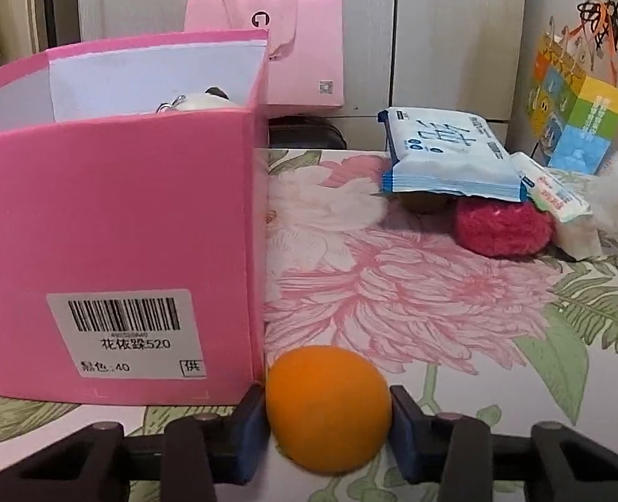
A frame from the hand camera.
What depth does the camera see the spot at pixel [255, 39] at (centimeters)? 34.5 centimeters
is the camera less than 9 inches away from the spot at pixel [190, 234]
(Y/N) Y
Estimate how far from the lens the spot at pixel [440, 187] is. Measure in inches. 9.9 inches
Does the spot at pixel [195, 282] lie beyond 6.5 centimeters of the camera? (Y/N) Y
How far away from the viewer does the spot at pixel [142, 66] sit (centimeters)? 35.0 centimeters
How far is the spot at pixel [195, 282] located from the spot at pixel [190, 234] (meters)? 0.016 meters
